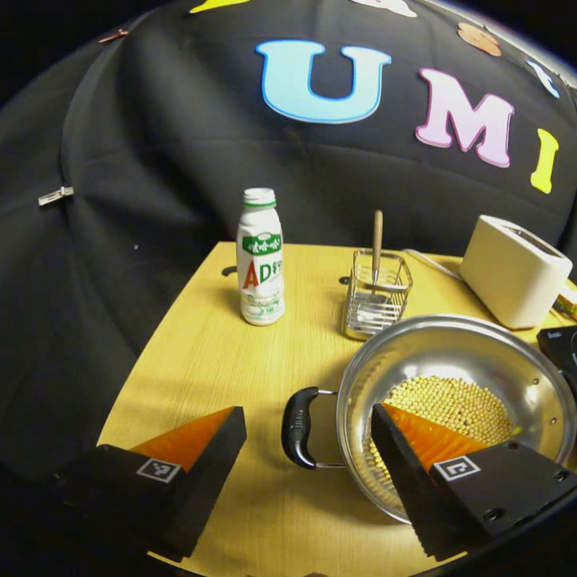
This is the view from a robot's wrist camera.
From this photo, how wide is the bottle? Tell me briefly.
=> The estimated width of the bottle is 0.053 meters.
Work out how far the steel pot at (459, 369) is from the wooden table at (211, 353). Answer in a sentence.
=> The segment joining the steel pot and the wooden table has a length of 0.310 meters.
